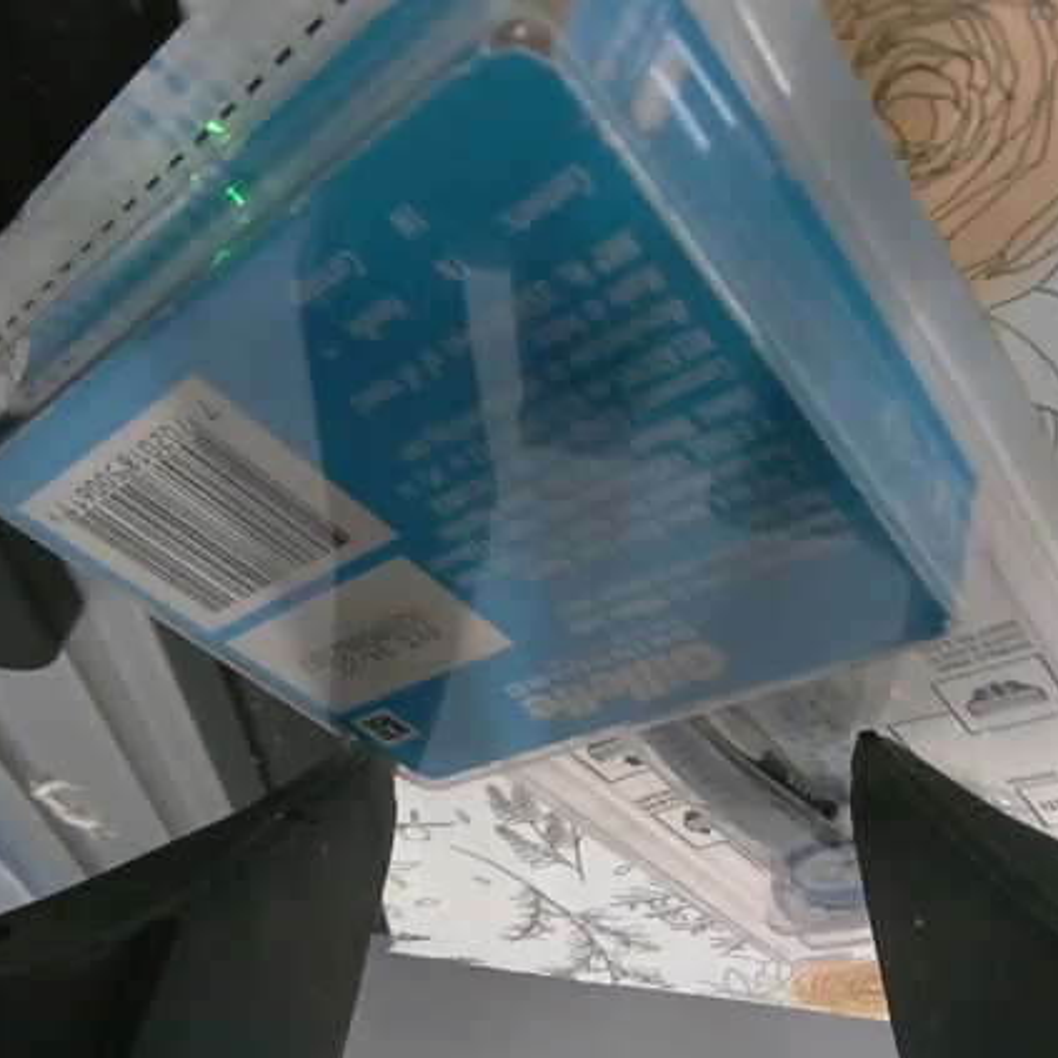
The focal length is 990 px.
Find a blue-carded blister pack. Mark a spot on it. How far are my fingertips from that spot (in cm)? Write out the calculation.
Where the fingertips would meet: pixel (622, 738), depth ≈ 14.9 cm
Blue-carded blister pack: pixel (493, 411), depth ≈ 8.4 cm
Forward = object depth - fingertip depth = 8.4 - 14.9 = -6.5 cm
Right of the fingertips ≈ -1.0 cm
Down from the fingertips ≈ -3.6 cm
Distance = sqrt(forward^2 + right^2 + down^2) = sqrt((-6.5)^2 + (-1.0)^2 + (-3.6)^2) = 7.5 cm
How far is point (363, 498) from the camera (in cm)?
9.4
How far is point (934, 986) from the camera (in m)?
0.107
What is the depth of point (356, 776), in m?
0.125
